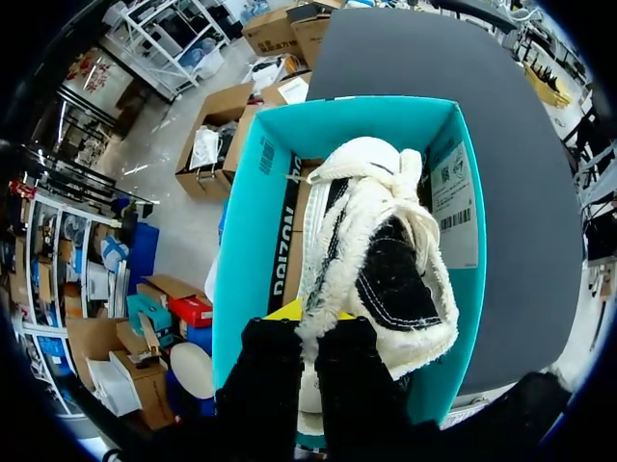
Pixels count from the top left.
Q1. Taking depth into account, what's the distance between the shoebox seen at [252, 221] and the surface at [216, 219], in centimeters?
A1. 126.5 centimeters

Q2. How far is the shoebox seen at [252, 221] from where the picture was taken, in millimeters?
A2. 203 millimeters

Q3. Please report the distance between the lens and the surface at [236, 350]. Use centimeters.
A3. 17.4 centimeters

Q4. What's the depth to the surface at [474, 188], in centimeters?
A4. 12.4 centimeters

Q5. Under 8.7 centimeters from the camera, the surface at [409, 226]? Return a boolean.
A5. false

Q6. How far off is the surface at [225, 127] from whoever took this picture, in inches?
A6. 45.3 inches

